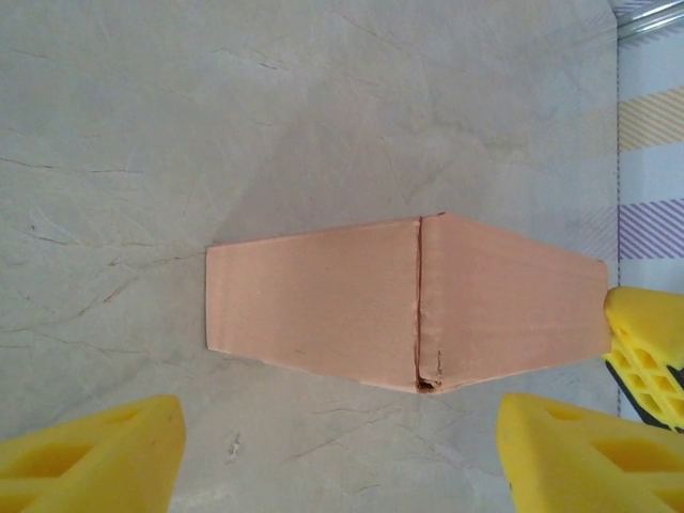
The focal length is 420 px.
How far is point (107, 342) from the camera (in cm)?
14.1
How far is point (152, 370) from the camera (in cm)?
15.0
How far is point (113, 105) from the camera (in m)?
0.145
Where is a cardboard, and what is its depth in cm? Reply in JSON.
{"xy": [435, 304], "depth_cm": 9.6}
